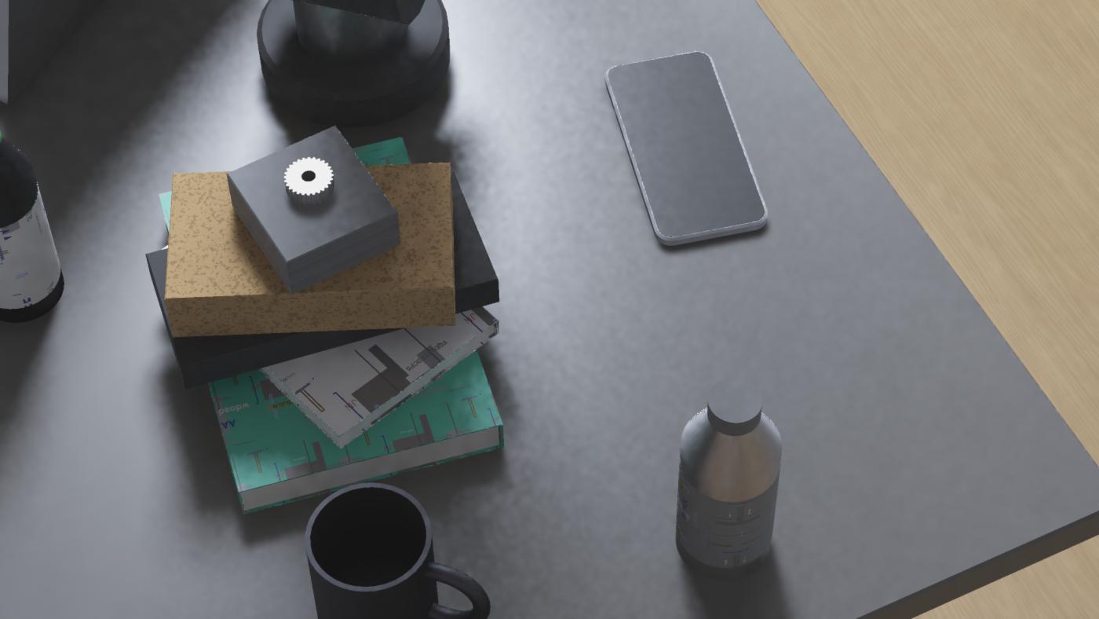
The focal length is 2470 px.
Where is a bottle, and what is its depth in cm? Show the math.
Pixel: (728, 484)
Edges: (679, 475), (778, 482)
Apparent size = sqrt((778 - 679)^2 + (482 - 475)^2) = 99 px
Physical size: about 5.6 cm
Depth = focal length * physical size / apparent size = 2470 * 5.6 / 99 = 139.7 cm
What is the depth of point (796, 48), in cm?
292.2
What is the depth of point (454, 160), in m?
1.655
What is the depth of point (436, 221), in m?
1.494
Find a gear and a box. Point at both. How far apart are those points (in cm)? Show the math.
Gear: pixel (315, 178), depth: about 146.0 cm
Box: pixel (319, 228), depth: about 145.1 cm
Gap in the image plane: about 3.0 cm
Depth gap = 146.0 - 145.1 = 0.9 cm
Total distance = sqrt(gap in the image plane^2 + depth gap^2) = sqrt(3.0^2 + 0.9^2) = 3.1 cm
